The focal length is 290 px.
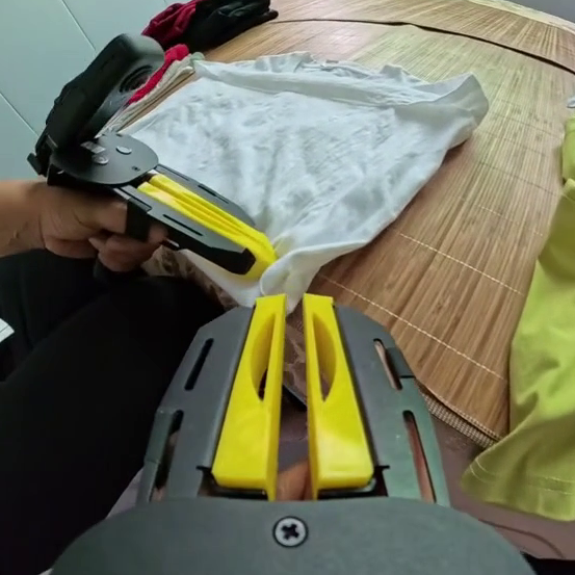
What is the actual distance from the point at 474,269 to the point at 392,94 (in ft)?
1.120

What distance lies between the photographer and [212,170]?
1.447 feet

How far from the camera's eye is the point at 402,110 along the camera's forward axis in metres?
0.382

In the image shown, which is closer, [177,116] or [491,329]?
[491,329]

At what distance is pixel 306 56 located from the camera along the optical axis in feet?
1.963

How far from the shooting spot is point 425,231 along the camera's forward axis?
304 millimetres

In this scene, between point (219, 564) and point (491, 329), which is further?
point (491, 329)

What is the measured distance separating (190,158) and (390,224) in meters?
0.336

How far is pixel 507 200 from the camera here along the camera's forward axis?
296mm

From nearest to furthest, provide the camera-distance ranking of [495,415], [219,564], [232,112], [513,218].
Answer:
[219,564] → [495,415] → [513,218] → [232,112]

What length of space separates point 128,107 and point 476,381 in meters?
1.004

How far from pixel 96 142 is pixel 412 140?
38.5 centimetres

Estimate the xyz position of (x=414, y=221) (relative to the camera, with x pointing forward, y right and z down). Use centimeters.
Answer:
(31.4, 14.4, -7.7)

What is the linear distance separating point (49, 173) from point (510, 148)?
22.98 inches

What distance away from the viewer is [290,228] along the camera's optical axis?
34.5cm

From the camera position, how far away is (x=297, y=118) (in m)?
0.469

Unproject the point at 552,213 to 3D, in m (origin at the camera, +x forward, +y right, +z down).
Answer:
(0.270, 0.330, -0.102)

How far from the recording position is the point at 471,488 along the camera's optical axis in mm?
178

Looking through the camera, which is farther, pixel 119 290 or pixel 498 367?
pixel 119 290

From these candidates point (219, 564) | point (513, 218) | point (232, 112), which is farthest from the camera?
point (232, 112)

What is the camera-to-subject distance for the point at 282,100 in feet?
1.661

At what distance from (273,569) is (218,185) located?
446 mm

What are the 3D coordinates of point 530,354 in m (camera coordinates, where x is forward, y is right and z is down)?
(0.193, 0.208, 0.052)
